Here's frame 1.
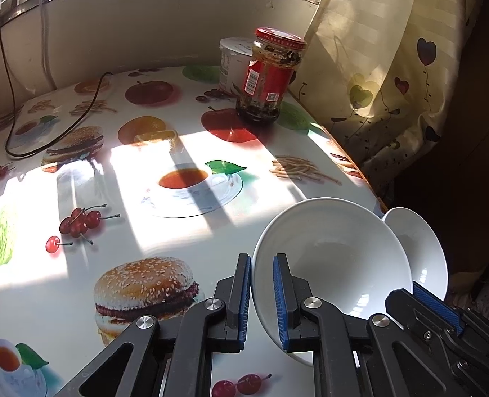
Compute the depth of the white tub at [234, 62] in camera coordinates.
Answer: 28.8 cm
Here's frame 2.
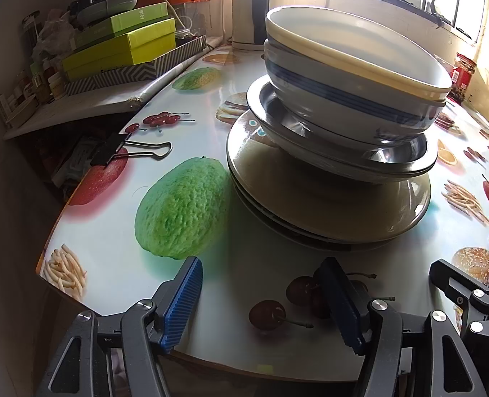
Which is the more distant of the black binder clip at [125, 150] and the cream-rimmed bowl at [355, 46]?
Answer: the black binder clip
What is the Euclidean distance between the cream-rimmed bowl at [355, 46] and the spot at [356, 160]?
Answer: 10.8 cm
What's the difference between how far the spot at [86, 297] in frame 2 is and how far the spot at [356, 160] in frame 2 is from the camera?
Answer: 2.7 cm
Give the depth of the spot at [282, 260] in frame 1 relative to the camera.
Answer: 10.9 cm
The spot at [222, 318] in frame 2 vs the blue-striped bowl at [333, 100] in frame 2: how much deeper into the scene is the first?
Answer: 3.0 cm
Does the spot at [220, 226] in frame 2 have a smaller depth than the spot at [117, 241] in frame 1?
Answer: yes
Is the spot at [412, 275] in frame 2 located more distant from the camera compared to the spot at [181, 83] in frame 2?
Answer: no
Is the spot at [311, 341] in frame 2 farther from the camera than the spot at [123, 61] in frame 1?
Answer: no
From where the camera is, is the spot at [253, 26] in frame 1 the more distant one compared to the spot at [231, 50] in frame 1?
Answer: yes
